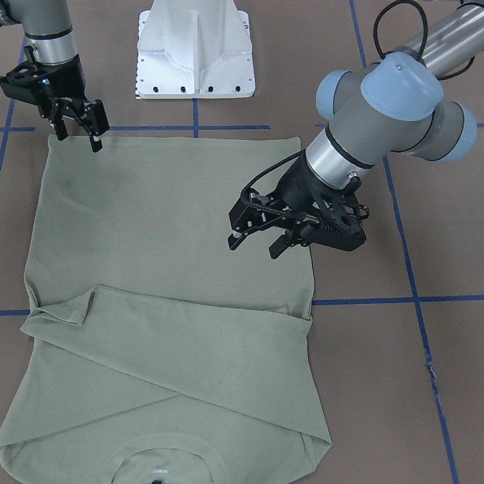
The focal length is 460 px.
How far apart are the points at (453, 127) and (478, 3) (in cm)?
30.3
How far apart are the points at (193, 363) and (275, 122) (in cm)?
54.7
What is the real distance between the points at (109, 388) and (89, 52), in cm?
76.0
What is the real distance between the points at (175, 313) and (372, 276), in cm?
37.6
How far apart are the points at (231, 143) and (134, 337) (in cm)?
44.8
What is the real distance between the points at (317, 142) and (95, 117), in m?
0.45
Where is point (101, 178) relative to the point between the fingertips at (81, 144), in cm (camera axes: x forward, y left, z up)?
2.1, -3.5, -6.3
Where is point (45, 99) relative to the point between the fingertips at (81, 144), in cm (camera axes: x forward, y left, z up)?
-4.8, 5.1, 7.4
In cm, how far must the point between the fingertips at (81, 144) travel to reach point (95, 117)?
10.8
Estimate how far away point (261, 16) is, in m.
1.14
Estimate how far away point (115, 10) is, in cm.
113.1
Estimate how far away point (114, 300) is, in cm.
81.9
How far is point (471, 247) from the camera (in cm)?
91.6
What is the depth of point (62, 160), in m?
0.94
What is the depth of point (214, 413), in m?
0.75
